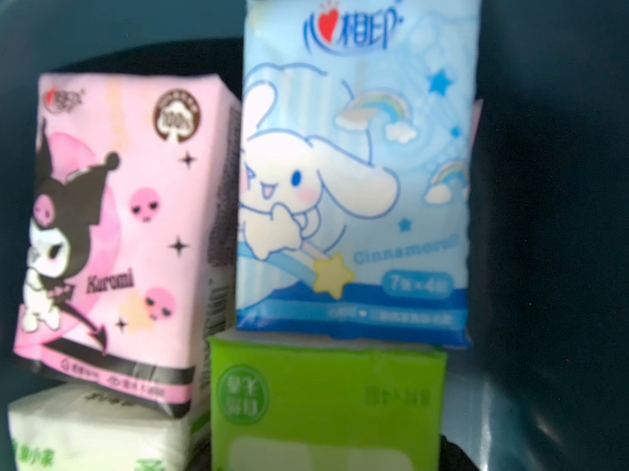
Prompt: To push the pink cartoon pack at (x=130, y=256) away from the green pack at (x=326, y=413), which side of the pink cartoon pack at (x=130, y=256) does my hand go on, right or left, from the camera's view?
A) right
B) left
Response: A)

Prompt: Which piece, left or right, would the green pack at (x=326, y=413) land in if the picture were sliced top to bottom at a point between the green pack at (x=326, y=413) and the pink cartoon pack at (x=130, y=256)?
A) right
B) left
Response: A)

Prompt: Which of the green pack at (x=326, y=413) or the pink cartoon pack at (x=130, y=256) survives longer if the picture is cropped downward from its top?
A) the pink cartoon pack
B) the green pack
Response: B)

